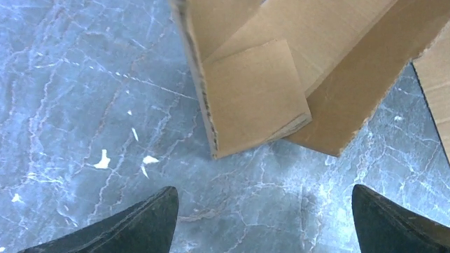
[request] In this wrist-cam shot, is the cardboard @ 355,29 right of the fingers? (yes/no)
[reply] Yes.
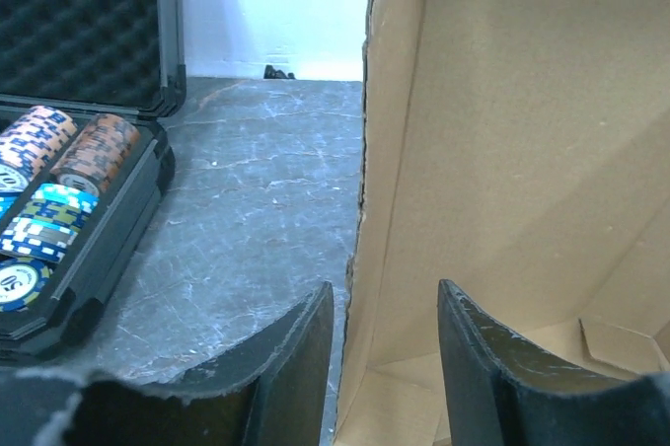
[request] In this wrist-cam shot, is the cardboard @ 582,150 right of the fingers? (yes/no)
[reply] Yes.
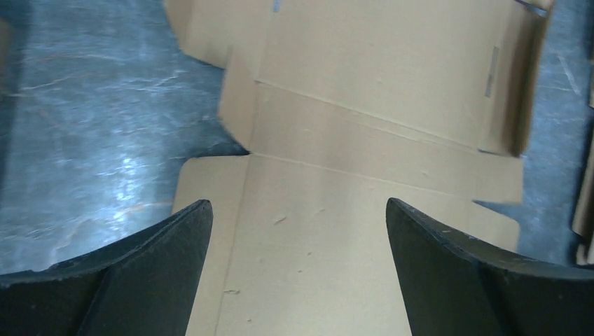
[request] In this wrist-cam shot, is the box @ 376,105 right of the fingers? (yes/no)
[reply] Yes.
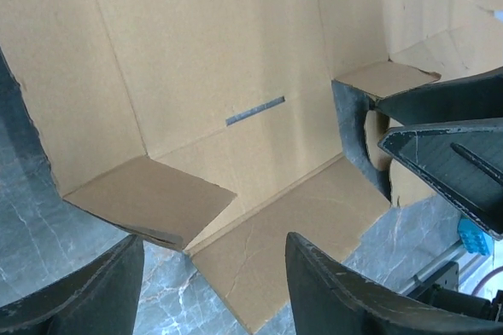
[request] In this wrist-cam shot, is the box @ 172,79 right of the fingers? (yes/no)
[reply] No.
